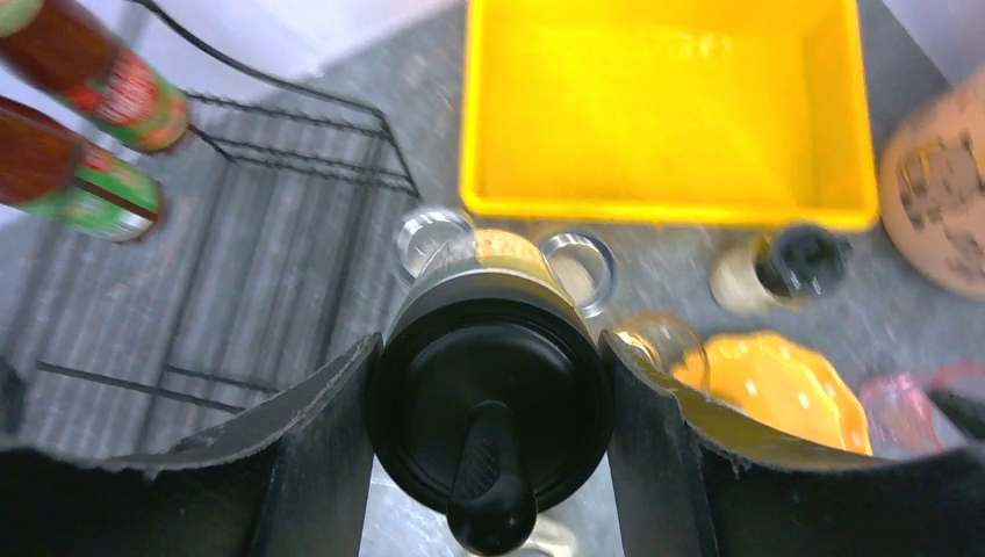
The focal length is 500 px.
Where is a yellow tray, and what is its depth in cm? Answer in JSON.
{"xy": [664, 110], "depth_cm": 51.9}
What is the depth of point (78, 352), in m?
0.47
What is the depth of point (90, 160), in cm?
27.7
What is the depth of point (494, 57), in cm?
52.4
